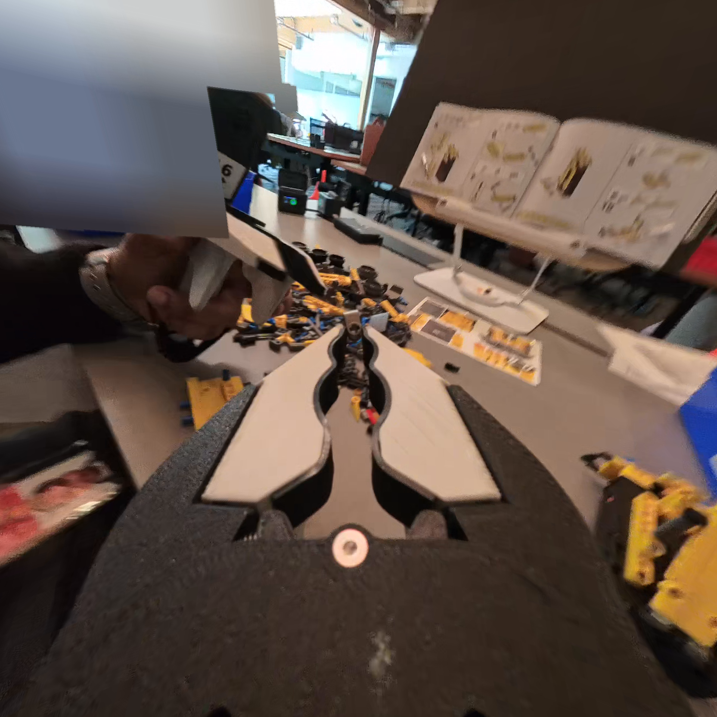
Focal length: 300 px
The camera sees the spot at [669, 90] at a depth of 34 centimeters.
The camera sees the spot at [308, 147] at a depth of 239 centimeters.
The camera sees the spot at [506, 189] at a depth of 42 centimeters.
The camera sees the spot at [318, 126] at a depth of 432 centimeters.
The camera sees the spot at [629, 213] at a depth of 36 centimeters.
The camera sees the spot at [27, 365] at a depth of 44 centimeters.
